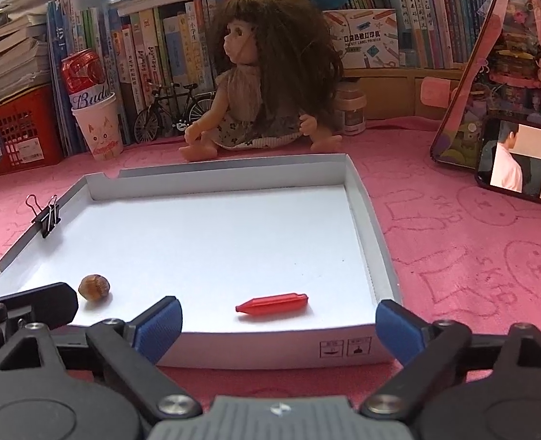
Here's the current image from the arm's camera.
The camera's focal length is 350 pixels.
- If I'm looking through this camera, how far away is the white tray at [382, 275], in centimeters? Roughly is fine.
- It's about 21 centimeters away.
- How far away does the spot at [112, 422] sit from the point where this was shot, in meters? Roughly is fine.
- 0.05 meters from the camera.
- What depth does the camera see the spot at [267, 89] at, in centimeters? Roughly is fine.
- I'd estimate 44 centimeters.
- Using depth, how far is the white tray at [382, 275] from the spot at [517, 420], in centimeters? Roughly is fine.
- The distance is about 17 centimeters.
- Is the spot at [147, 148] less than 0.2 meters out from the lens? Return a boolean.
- false
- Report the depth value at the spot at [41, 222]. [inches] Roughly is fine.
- That's 12 inches.
